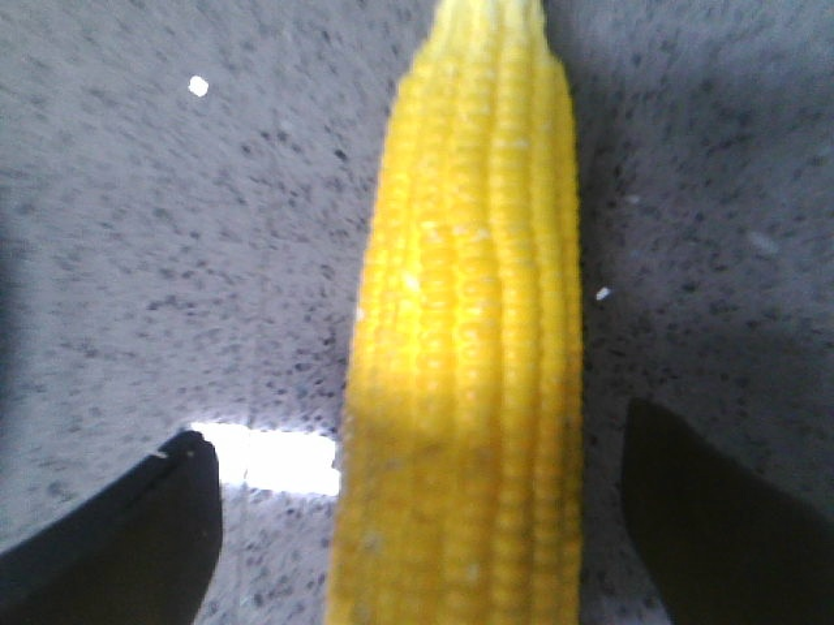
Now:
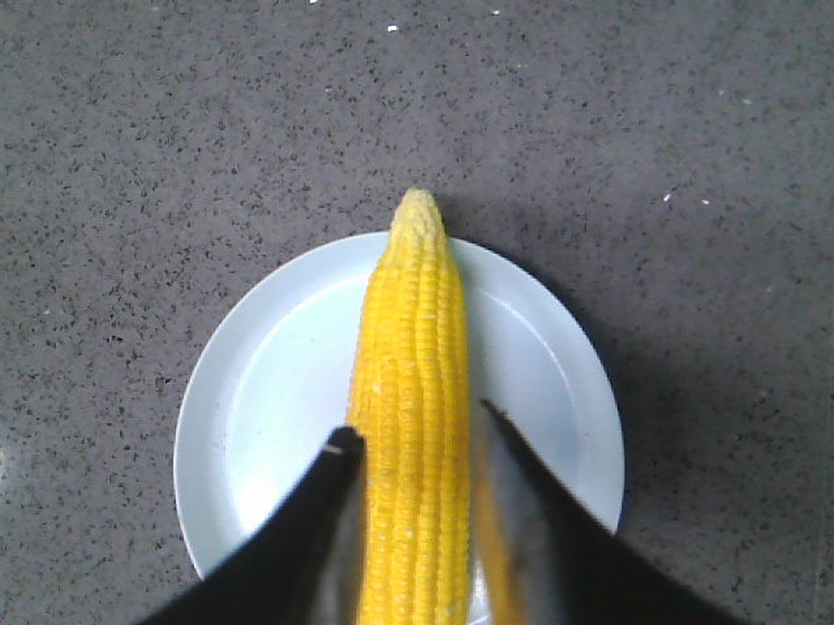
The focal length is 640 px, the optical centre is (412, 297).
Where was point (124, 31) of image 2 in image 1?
out of view
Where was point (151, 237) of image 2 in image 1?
out of view
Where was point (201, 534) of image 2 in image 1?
out of view
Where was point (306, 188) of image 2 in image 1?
out of view
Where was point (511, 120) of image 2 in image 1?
out of view
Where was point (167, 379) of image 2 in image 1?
out of view
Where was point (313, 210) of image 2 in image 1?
out of view
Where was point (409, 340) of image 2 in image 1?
moved
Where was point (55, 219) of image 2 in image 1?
out of view
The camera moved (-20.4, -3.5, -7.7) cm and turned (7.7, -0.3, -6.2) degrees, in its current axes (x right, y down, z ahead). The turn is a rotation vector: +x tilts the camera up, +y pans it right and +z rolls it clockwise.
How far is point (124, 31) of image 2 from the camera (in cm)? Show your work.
Same point in image 1: out of view, so can't triangulate
Depth ≈ 34.3 cm
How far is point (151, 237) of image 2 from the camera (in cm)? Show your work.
Same point in image 1: out of view, so can't triangulate
Depth ≈ 31.6 cm
